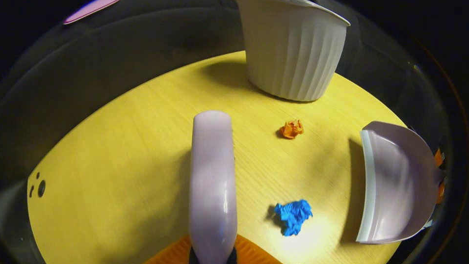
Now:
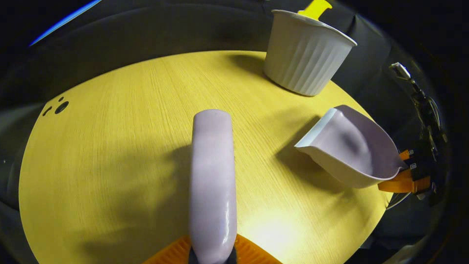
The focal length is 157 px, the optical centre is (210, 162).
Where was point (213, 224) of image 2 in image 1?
moved
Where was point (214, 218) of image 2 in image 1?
moved
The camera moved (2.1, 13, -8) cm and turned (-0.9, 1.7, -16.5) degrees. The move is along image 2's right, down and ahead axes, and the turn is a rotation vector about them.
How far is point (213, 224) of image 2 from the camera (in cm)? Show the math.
Same point in image 1: it moved, so can't triangulate
Depth by eye ≈ 11.3 cm
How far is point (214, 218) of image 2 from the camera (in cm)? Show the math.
Same point in image 1: it moved, so can't triangulate
Depth by eye ≈ 11.5 cm
